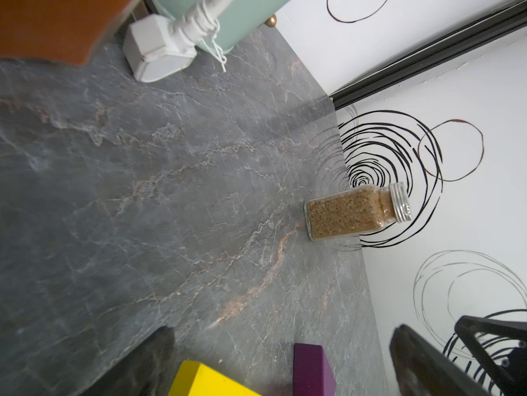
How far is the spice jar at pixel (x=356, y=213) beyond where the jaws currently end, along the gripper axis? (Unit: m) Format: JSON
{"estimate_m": 0.162}
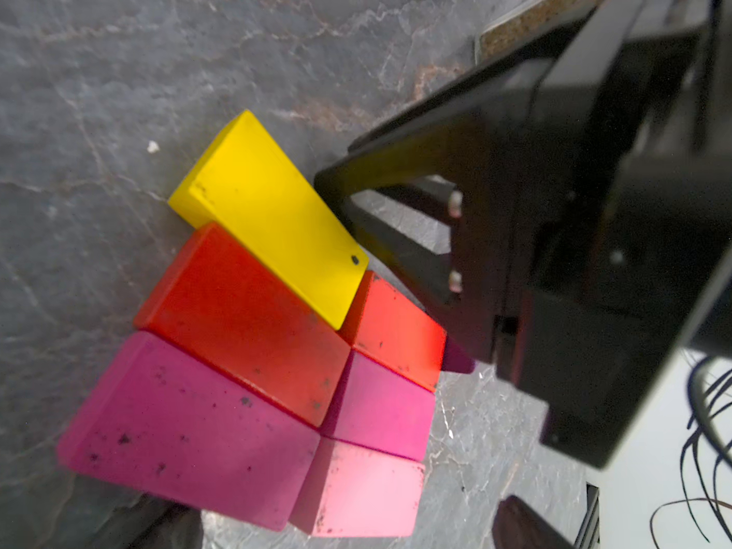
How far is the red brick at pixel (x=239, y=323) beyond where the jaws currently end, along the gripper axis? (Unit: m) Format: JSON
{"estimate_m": 0.019}
